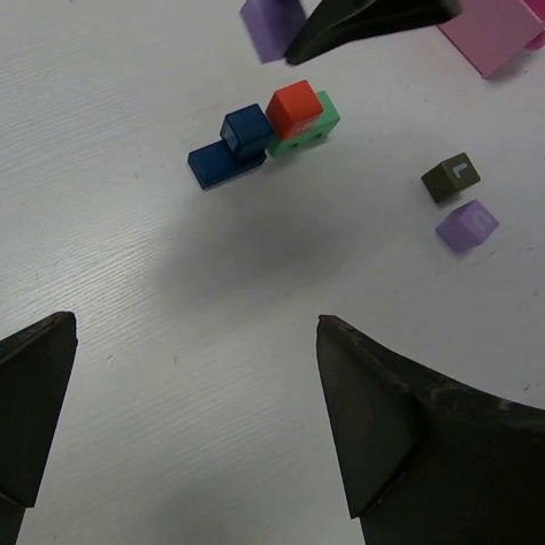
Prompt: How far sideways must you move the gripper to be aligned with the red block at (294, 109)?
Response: About 0.068 metres right.

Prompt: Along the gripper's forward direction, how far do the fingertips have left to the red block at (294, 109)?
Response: Around 0.228 metres forward.

